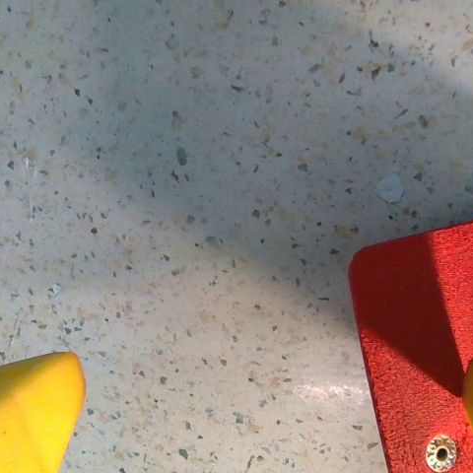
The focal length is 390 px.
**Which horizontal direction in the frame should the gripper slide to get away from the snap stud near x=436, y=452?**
Left.

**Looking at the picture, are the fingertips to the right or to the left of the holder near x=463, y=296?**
Left.

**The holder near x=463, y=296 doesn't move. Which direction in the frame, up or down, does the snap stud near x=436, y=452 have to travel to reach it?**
Up.

